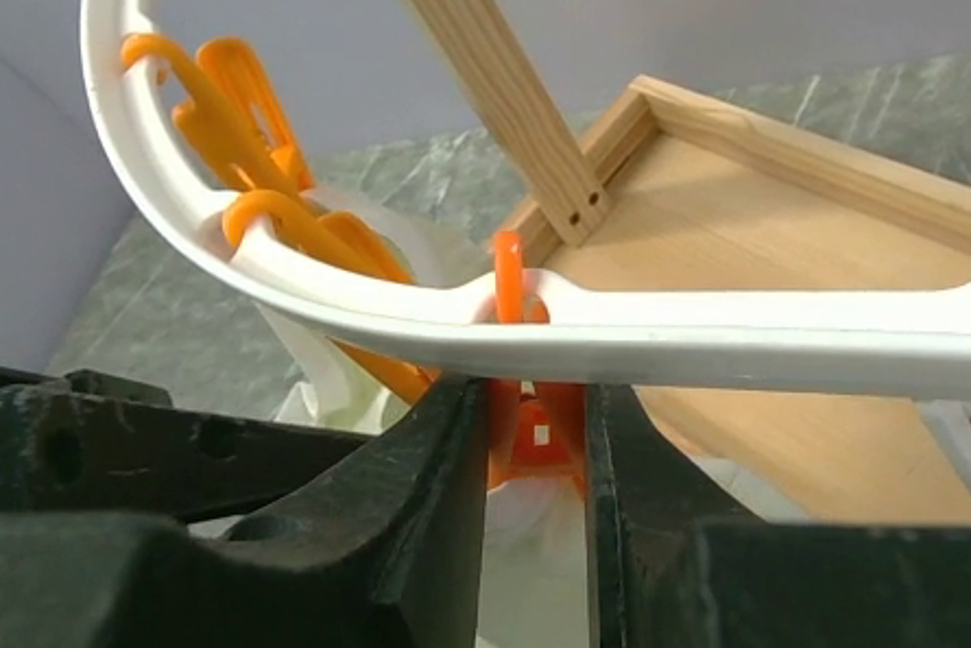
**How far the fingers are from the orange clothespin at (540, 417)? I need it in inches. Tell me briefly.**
0.3 inches away.

